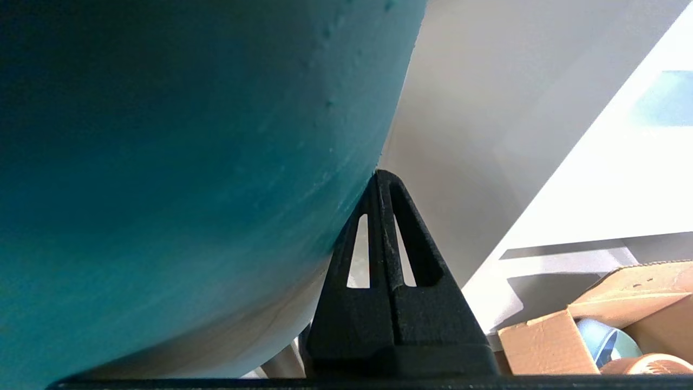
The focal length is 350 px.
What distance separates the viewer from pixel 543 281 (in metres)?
0.749

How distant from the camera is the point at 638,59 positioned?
21.7 centimetres

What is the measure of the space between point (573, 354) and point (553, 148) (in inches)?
17.17

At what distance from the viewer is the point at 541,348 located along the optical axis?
588mm

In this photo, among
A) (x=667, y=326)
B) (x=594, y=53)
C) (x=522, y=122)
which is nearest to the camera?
(x=594, y=53)

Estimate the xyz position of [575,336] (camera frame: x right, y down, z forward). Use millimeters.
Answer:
(371, 230, 566)

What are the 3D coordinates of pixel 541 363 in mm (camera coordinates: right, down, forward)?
(321, 278, 577)

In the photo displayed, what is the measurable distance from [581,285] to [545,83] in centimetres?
63.1

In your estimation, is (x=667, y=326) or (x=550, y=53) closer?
(x=550, y=53)

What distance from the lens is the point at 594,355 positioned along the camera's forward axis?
594 mm

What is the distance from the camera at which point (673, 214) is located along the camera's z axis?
1.418 ft

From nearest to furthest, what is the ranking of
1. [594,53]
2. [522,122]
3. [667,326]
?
[594,53]
[522,122]
[667,326]

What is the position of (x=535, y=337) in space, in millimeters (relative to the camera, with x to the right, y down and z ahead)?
(324, 245, 602)

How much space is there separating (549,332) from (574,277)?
0.762 feet

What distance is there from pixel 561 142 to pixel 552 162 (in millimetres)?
20

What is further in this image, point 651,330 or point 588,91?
point 651,330

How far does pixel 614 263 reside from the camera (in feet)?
2.587

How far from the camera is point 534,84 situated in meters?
0.311

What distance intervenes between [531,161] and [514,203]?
50 millimetres

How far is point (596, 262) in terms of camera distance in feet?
2.602

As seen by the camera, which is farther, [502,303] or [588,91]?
[502,303]

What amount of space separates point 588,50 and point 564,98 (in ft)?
0.125

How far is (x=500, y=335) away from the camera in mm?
650
